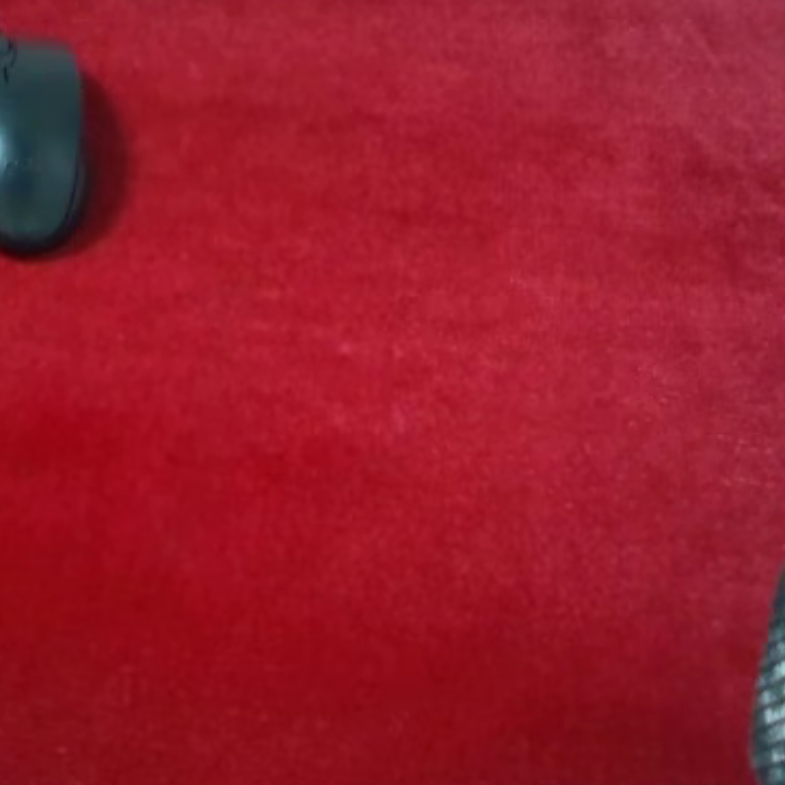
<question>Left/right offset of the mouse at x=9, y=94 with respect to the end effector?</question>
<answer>Left by 0.068 metres.</answer>
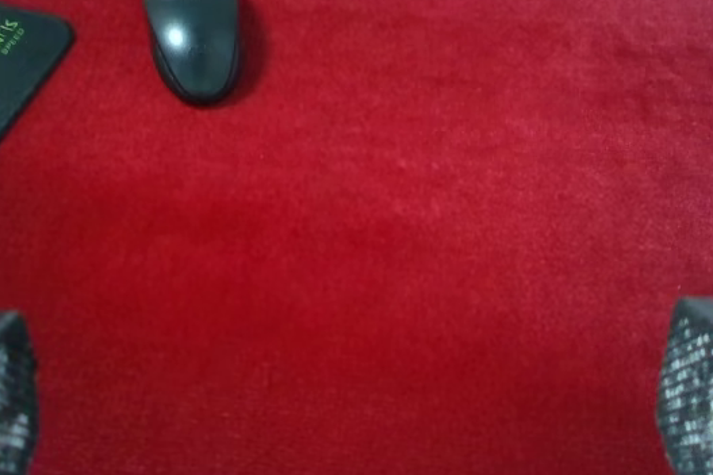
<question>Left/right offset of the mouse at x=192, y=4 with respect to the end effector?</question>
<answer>Left by 0.068 metres.</answer>
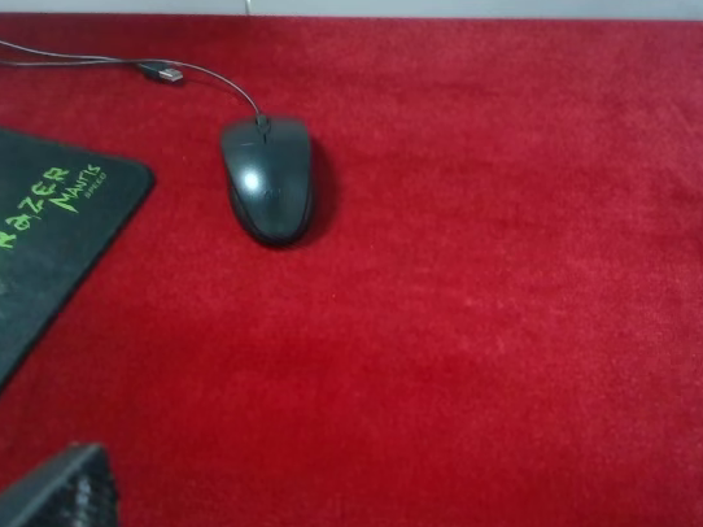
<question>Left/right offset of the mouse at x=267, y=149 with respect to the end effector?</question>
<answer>Left by 0.068 metres.</answer>
